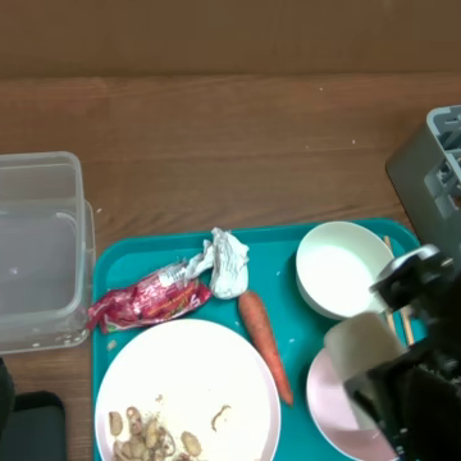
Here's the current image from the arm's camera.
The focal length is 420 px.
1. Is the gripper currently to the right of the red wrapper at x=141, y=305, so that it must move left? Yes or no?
Yes.
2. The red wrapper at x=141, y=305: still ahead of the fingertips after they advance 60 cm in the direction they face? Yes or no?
No.
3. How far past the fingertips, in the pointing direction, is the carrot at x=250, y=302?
31.6 cm.
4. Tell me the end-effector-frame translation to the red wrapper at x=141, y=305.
Left: 7.6 cm / down: 20.5 cm / forward: 30.9 cm.
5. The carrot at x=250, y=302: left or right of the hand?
Right.
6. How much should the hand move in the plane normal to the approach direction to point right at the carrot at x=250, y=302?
Right: 4.5 cm / down: 20.6 cm.
